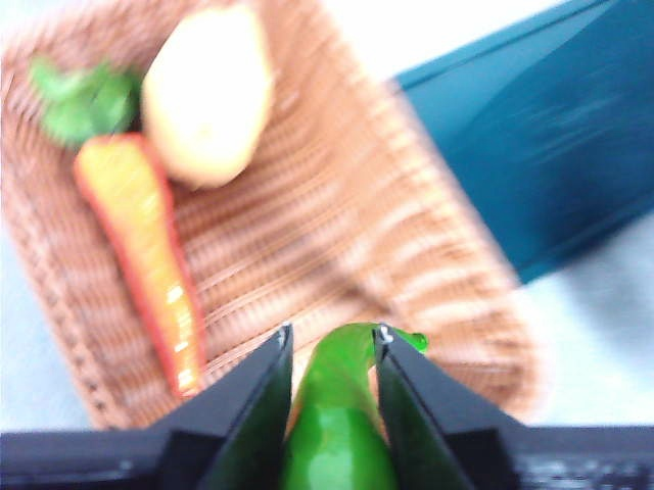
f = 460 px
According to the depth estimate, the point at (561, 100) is 34.0 centimeters from the camera.
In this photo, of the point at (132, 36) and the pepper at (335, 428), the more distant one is the point at (132, 36).
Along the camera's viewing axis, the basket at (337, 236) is 29.3 centimeters out.
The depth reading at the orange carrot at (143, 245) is 25.0 centimeters.
